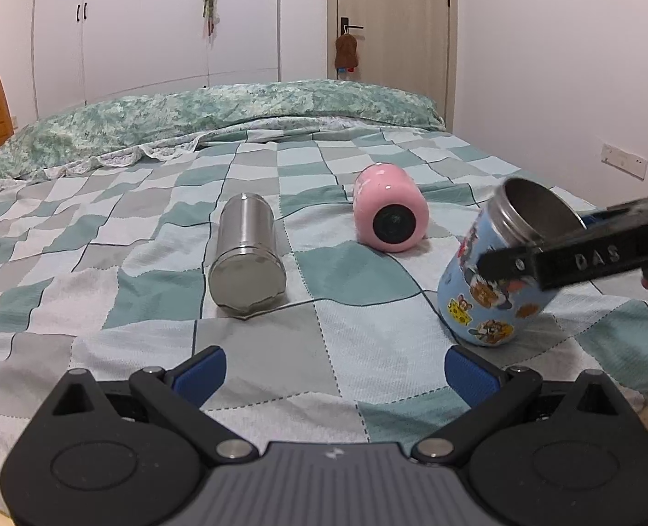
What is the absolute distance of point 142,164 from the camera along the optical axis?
0.786 m

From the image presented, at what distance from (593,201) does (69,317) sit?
1.863 m

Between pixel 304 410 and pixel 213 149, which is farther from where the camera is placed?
pixel 213 149

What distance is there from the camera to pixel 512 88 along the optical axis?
1642mm

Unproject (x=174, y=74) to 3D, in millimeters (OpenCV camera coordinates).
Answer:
(-947, -1173, 1771)

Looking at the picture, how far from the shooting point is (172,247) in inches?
15.06

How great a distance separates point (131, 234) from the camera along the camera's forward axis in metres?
0.431

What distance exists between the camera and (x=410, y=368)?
0.228m

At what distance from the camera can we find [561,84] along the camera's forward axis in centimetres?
126.7

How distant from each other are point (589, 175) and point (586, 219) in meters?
1.546

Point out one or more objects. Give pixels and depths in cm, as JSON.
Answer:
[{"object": "blue cartoon-sticker cup", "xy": [487, 311], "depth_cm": 21.4}, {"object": "door", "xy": [393, 17], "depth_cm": 183.2}, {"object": "green pillow roll", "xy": [246, 105], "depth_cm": 93.5}, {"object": "steel cup", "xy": [247, 261], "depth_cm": 26.9}, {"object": "pink cup", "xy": [391, 215], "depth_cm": 35.6}]

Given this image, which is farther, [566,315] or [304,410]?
[566,315]

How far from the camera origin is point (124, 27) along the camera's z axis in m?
1.514

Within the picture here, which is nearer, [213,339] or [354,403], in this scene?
[354,403]

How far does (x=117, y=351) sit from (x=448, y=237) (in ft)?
1.228

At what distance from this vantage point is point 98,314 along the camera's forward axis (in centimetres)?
27.8

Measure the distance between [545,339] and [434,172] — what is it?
0.454 meters

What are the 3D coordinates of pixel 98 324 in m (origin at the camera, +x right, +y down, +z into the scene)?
(-0.210, 0.056, 0.265)
